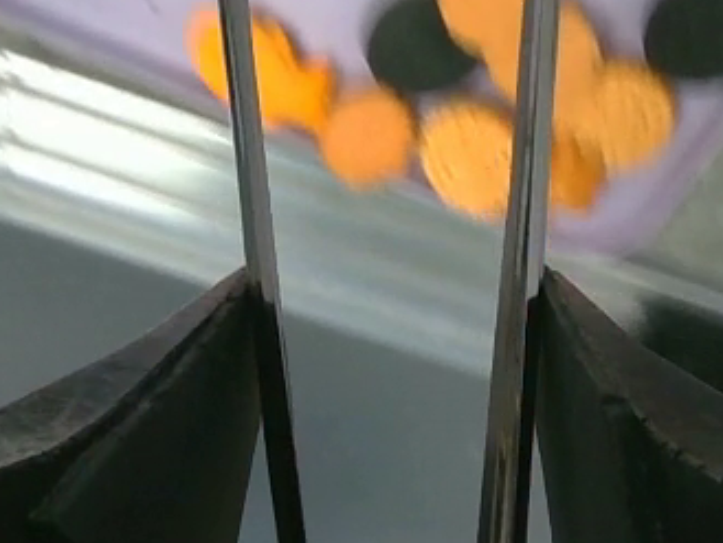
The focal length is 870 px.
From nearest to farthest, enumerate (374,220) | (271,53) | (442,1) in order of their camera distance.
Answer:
(442,1)
(271,53)
(374,220)

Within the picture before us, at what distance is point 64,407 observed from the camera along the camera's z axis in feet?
0.298

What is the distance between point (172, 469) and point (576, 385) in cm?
4.6

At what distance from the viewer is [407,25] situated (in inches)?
12.35

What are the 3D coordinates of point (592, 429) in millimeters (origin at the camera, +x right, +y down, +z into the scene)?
(24, 17, 91)

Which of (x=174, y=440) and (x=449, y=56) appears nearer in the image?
(x=174, y=440)

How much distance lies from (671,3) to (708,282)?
0.145 metres

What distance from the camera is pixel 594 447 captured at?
0.090 metres

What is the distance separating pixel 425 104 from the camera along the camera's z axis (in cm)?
33.7

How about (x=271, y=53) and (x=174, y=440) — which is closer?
(x=174, y=440)

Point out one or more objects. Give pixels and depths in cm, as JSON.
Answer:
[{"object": "cookies", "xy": [466, 157], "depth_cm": 33.7}]

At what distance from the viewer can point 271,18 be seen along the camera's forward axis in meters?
0.332

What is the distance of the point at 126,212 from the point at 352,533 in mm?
251

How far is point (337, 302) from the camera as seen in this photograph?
1.396 feet

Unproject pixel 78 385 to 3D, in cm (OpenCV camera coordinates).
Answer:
(-3.1, 1.2, 9.8)

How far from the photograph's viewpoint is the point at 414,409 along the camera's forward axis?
465mm

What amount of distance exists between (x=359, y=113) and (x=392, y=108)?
1.3 centimetres

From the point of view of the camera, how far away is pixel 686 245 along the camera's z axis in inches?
14.75
